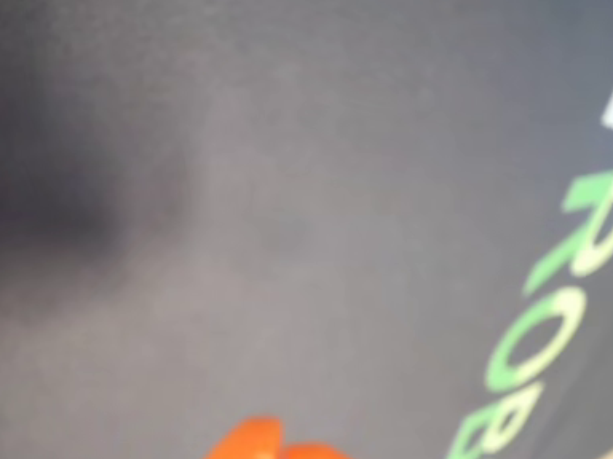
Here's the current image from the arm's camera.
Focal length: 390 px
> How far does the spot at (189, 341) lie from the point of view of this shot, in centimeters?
15
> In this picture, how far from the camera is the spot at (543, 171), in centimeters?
23
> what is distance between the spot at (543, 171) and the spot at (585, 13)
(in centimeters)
7
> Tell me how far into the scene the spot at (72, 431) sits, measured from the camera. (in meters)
0.14
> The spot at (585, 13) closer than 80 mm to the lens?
No
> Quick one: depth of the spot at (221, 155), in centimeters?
13
